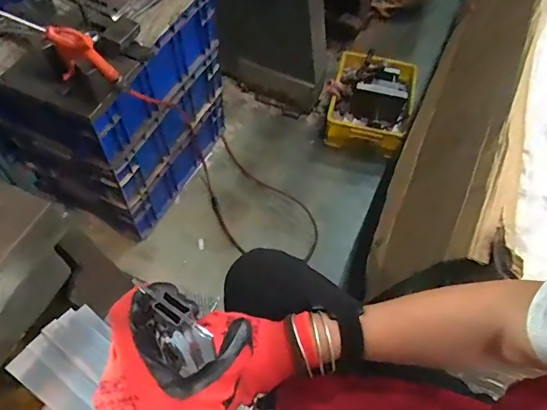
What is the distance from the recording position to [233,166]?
1322 mm

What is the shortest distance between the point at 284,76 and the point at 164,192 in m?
0.532

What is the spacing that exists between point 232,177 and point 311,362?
0.931 m

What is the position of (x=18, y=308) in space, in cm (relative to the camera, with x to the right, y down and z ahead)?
(-30.5, 12.4, 53.6)

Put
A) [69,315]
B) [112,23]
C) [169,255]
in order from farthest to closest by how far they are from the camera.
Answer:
[169,255], [112,23], [69,315]

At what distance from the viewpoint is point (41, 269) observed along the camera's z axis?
542 mm

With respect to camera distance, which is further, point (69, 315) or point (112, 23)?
point (112, 23)

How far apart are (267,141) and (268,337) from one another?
39.25 inches

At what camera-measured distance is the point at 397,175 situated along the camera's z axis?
0.960 metres

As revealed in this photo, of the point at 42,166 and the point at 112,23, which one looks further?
the point at 42,166

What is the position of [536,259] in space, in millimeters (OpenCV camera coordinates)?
(309, 64, 512)

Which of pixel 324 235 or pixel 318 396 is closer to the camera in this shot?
pixel 318 396

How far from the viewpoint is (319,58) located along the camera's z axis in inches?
51.88

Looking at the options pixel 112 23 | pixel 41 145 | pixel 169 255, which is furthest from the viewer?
pixel 169 255

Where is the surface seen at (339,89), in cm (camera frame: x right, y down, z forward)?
(20.4, -35.9, 136.5)

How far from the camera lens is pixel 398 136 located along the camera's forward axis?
1.302m

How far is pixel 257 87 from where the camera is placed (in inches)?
57.85

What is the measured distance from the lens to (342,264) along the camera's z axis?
1226mm

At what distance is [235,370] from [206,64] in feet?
3.155

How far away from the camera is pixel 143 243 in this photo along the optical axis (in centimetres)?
120.8

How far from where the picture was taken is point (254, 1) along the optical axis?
1212mm

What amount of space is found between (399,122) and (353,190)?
26.3 centimetres

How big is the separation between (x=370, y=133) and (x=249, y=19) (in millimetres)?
485
